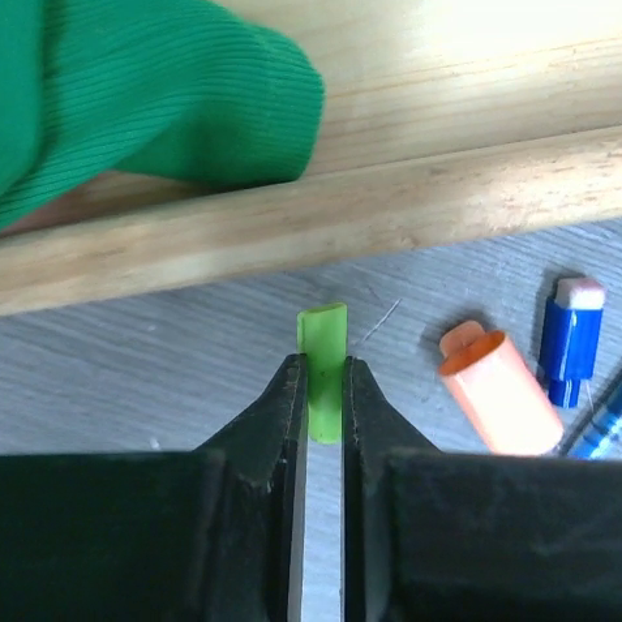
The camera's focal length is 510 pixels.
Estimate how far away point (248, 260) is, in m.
0.103
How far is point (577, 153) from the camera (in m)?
0.097
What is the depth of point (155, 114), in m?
0.101
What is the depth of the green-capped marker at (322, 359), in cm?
14.7
